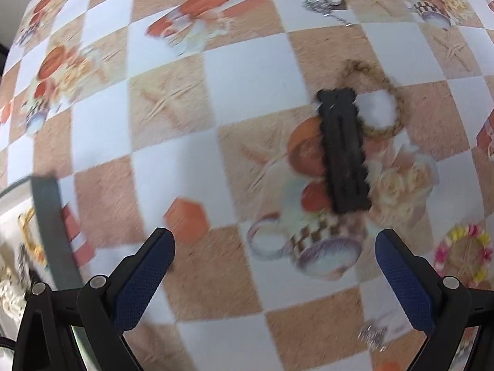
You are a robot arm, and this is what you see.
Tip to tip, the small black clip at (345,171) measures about 0.079 m.
